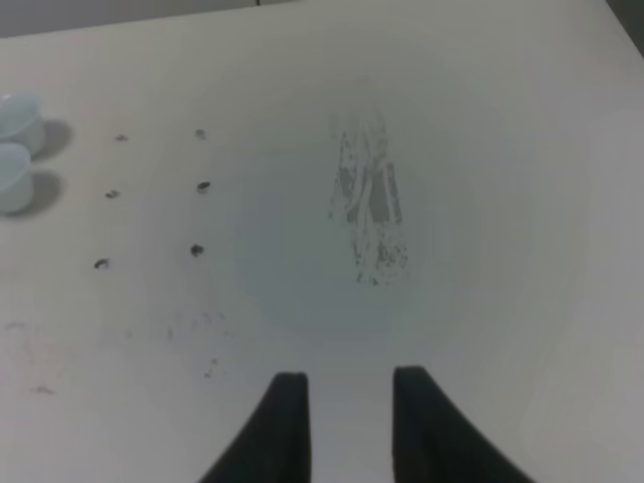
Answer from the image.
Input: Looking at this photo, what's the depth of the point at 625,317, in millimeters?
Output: 397
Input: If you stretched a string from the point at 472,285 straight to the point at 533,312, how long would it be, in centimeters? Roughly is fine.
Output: 4
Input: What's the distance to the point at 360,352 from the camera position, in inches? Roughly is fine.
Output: 16
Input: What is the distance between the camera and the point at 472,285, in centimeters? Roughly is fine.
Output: 43
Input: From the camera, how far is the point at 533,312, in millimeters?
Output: 407
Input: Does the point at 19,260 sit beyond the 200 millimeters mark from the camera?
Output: yes
